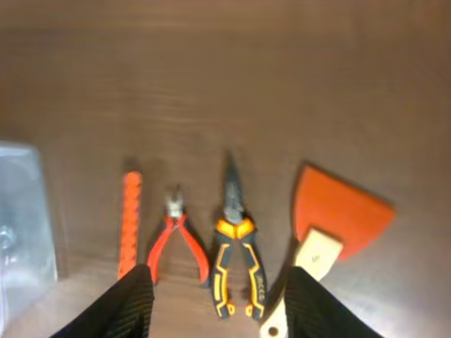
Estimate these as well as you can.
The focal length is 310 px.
Operator: In standard image pixel coordinates, would the check x(the black-and-orange pliers at (x=175, y=222)) > x(the orange scraper at (x=342, y=217)) pass?
A: no
B: yes
Robot: A
Operator: Suppose the wooden handle at (x=317, y=254) leans over sideways onto the black-and-orange pliers at (x=175, y=222). Which side of the wooden handle at (x=317, y=254) should be propped, left or right, camera's view?
A: left
B: right
Robot: A
Operator: If you stood in front of the camera, facing it, which way, left or right, would you turn your head to look straight at the wooden handle at (x=317, y=254)?
A: left
B: right
Robot: A
Operator: If a rail moved the gripper sideways until it reached the orange scraper at (x=342, y=217), would it carry the gripper right or left in the camera image?
A: left
B: right
Robot: B
